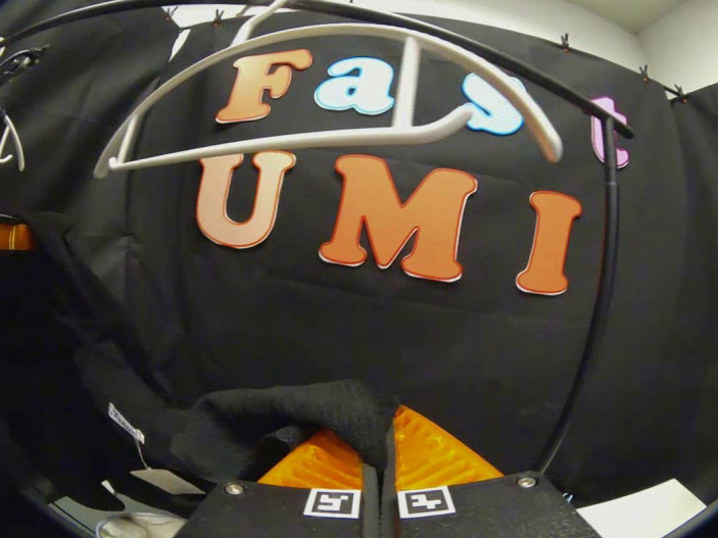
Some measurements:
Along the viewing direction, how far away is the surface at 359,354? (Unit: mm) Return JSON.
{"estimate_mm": 883}
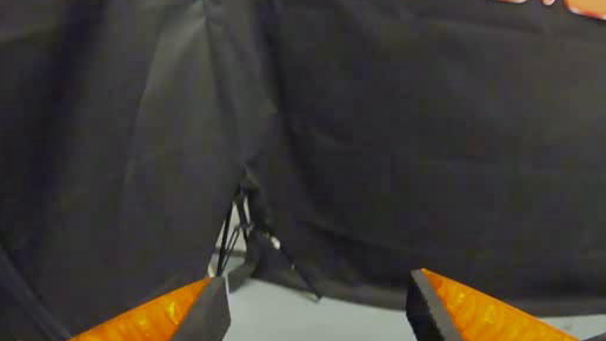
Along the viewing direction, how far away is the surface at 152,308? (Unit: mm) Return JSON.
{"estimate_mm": 126}
